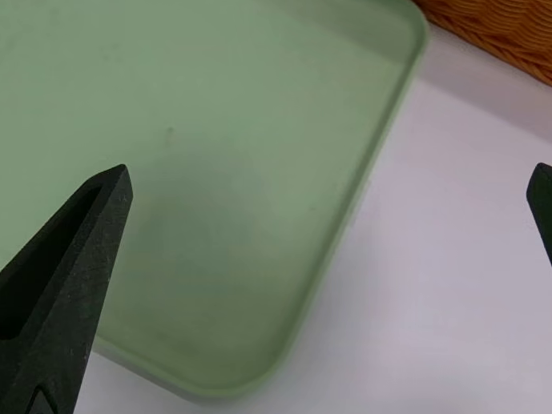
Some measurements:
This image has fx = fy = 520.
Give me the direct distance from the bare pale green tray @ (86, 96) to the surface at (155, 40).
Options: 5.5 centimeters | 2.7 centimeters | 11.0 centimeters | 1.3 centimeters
5.5 centimeters
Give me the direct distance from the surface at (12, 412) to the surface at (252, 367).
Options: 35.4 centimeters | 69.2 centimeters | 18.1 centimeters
18.1 centimeters
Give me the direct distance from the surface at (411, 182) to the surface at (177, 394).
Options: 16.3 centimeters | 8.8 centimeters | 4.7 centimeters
16.3 centimeters
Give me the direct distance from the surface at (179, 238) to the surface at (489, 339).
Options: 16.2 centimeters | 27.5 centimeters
16.2 centimeters
